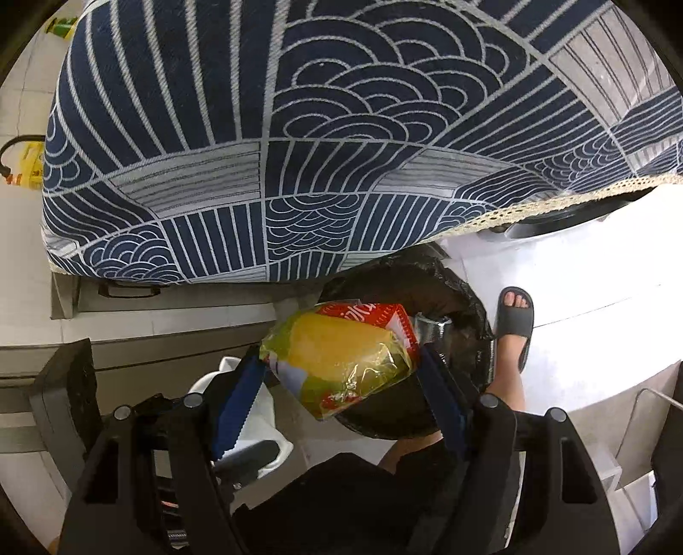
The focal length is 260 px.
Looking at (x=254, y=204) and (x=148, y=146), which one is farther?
(x=254, y=204)

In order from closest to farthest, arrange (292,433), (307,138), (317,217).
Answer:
(307,138), (317,217), (292,433)

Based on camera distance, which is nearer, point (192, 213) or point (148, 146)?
point (148, 146)

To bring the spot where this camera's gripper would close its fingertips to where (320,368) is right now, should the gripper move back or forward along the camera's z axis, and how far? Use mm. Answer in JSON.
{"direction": "back", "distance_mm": 28}

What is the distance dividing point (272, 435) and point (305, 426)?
1.037 metres

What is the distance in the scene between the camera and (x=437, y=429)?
0.286 meters

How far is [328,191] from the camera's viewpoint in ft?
0.537

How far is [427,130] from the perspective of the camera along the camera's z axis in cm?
9.2

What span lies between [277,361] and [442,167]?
138 mm

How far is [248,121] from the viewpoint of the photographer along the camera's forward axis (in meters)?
0.073

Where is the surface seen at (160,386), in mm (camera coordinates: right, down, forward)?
(-525, 304, 601)

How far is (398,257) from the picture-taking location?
304 mm

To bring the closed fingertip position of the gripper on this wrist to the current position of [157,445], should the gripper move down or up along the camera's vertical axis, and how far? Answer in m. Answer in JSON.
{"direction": "down", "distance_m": 0.017}

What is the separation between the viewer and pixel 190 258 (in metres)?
0.178

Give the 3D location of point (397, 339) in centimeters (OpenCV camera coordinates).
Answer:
(2.5, 2.4, 11.0)

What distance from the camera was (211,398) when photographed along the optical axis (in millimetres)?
74

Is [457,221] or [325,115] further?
[457,221]

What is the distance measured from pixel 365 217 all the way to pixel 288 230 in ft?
0.201

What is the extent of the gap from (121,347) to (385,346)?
75.1 centimetres

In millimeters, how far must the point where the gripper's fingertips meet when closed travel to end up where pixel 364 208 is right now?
114

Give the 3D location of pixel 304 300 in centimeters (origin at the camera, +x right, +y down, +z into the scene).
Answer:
(-13.2, 6.7, 100.7)

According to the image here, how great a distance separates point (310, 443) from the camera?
1.021m

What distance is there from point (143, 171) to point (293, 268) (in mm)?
172

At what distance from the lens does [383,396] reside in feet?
1.197

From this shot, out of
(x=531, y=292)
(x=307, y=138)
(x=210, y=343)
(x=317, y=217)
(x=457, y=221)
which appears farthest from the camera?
(x=210, y=343)

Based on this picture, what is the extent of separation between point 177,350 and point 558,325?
3.843 feet

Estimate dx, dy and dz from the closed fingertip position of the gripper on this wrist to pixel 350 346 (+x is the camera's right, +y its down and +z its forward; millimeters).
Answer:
(4, -11, -24)
